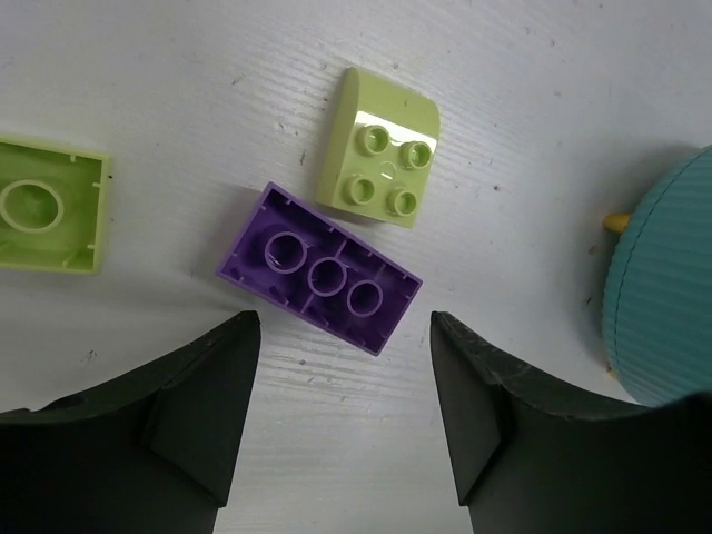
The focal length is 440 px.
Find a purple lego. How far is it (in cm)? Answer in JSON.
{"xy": [290, 256], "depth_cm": 13.5}
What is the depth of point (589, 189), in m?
0.204
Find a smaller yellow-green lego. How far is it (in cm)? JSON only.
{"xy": [52, 186], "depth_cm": 11.5}
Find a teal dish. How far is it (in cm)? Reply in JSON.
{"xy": [659, 284], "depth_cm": 17.5}
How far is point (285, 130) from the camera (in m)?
0.145
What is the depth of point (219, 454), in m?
0.110
